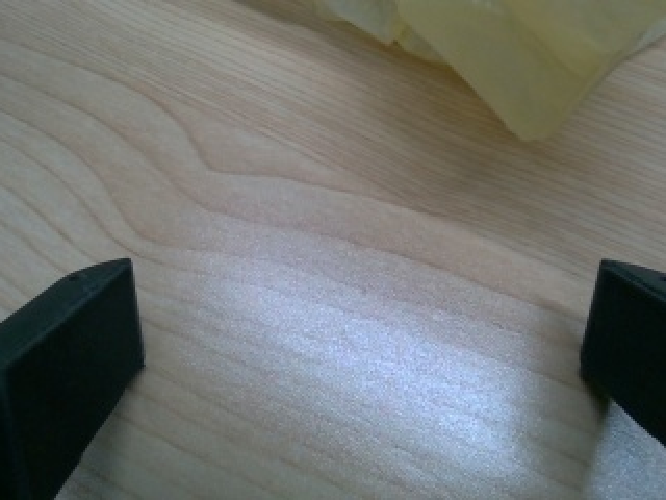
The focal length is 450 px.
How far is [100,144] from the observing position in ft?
0.40

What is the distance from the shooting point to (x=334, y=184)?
118 millimetres

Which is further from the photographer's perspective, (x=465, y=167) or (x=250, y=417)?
(x=465, y=167)

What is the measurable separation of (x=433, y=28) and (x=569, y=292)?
0.07 m

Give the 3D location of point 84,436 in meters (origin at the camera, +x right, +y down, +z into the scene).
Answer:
(-0.039, 0.029, 0.069)

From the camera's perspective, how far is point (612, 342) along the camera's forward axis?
0.08 metres

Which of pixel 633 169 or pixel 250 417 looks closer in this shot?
pixel 250 417

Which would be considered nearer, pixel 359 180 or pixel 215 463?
pixel 215 463

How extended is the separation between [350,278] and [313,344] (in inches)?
0.71

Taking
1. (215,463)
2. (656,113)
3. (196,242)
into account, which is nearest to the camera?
(215,463)

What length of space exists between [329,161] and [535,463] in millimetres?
84

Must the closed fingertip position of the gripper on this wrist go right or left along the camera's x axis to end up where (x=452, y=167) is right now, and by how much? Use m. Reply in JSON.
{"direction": "right", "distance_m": 0.026}

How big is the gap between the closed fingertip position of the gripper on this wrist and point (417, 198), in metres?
0.03

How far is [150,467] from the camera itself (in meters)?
0.09

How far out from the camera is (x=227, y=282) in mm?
106

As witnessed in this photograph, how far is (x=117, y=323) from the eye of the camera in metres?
0.08

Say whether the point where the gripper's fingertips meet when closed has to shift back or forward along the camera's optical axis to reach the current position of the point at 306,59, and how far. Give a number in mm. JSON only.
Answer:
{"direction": "forward", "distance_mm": 25}

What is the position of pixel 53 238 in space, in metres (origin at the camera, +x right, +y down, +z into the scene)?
(-0.069, -0.003, 0.109)

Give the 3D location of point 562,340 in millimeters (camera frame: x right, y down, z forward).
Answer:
(51, 20, 102)

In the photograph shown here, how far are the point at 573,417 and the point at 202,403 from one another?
0.254ft

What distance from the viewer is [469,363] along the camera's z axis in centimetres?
9.9

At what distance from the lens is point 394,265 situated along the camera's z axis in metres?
0.11

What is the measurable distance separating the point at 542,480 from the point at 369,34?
0.423 feet

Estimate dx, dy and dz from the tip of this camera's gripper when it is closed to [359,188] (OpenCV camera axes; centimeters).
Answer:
(0.1, -2.2, 0.5)

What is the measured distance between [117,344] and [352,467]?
0.05 meters

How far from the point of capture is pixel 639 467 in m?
0.09

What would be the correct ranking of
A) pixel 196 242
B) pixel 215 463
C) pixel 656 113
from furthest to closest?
pixel 656 113, pixel 196 242, pixel 215 463
